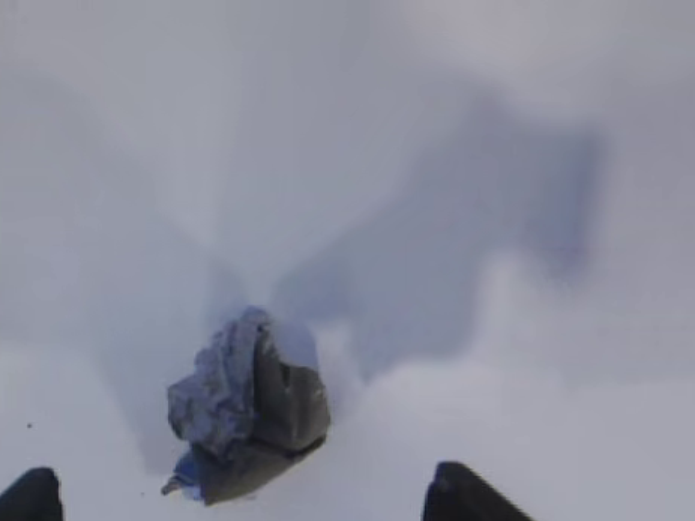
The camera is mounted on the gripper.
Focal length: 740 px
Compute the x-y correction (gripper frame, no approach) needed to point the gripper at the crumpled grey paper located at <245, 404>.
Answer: Move 0.2 centimetres to the right and 0.1 centimetres up.
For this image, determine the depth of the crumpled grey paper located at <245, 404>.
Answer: I'd say 14.3 centimetres.
